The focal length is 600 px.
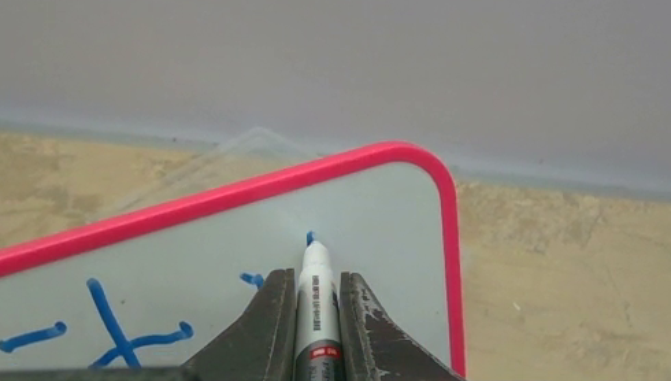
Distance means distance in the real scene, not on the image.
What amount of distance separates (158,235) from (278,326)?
3.17 inches

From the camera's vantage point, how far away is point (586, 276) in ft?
1.658

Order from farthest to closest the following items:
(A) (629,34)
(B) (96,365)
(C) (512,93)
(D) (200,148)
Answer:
(D) (200,148) > (C) (512,93) > (A) (629,34) > (B) (96,365)

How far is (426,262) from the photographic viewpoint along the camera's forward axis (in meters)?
0.208

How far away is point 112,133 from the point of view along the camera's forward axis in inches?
24.65

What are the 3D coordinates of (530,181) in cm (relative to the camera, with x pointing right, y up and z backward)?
(19.5, 0.9, -59.8)

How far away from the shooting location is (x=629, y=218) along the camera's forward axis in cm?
55.5

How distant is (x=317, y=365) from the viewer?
0.108 meters

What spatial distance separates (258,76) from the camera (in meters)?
0.573

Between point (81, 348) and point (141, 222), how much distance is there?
0.042 metres

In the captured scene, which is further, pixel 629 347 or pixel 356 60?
pixel 356 60

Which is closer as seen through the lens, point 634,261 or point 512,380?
point 512,380

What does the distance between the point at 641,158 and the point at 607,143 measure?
0.131 ft

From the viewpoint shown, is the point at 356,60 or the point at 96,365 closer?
the point at 96,365

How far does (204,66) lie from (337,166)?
425 mm

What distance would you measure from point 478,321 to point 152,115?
38.5 centimetres

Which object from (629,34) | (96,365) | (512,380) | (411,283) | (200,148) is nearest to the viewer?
(96,365)

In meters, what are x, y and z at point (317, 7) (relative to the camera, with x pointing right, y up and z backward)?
(-0.016, 0.160, -0.519)

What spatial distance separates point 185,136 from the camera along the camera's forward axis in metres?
0.622

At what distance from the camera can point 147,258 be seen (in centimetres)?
17.1

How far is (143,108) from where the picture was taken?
2.023 feet

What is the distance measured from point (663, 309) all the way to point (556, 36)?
0.243 meters

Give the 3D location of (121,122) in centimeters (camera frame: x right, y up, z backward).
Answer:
(-22.7, 7.2, -62.6)
